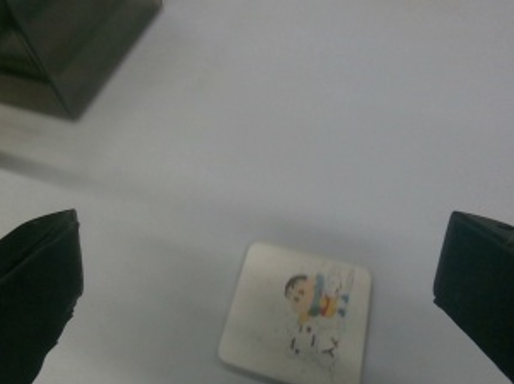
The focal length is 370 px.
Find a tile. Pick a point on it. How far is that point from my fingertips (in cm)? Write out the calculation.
Where the fingertips would meet: at (249, 226), depth ≈ 11.2 cm
Tile: at (296, 318), depth ≈ 16.3 cm
Ahead = object depth - fingertip depth = 16.3 - 11.2 = 5.1 cm
Right of the fingertips ≈ 2.5 cm
Down from the fingertips ≈ 4.3 cm
Straight-line distance = √(ahead² + right² + down²) = √(5.1² + 2.5² + 4.3²) = 7.1 cm
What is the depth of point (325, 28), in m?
0.273
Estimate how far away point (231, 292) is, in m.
0.177
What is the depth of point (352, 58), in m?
0.253
